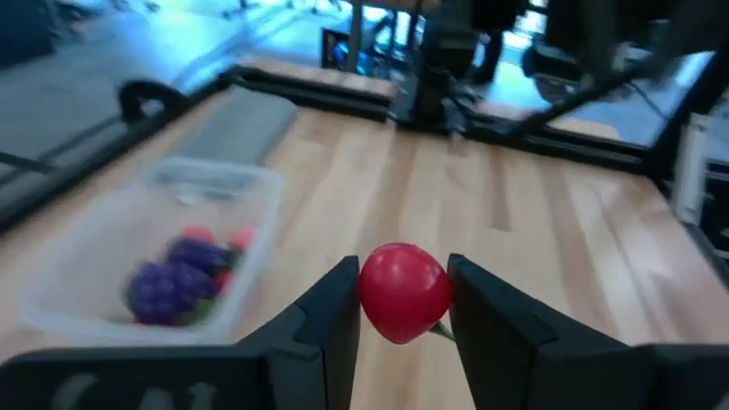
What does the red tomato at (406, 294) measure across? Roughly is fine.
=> 2 centimetres
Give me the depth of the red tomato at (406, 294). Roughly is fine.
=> 9 centimetres
